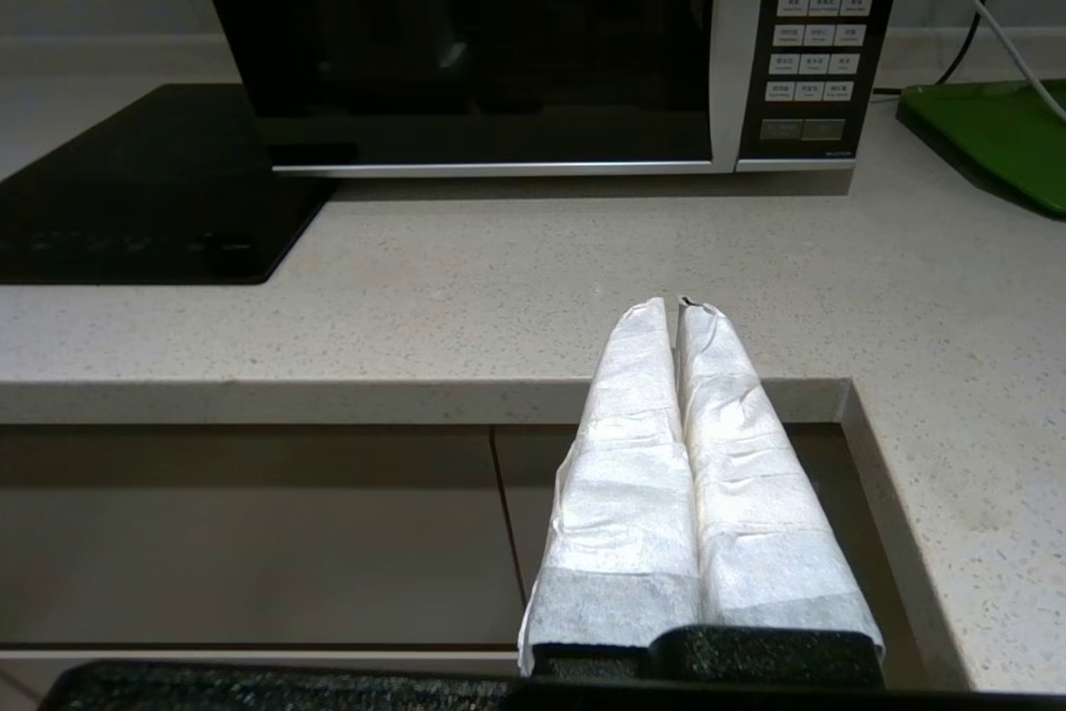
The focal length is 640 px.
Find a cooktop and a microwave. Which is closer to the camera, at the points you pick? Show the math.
Cooktop: at (151, 204), depth ≈ 54.0 cm
Microwave: at (406, 85), depth ≈ 48.4 cm
Compare the depths: 48.4 < 54.0
Closer to the camera: microwave
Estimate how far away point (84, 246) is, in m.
0.492
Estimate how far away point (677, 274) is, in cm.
46.3
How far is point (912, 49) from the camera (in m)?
0.808
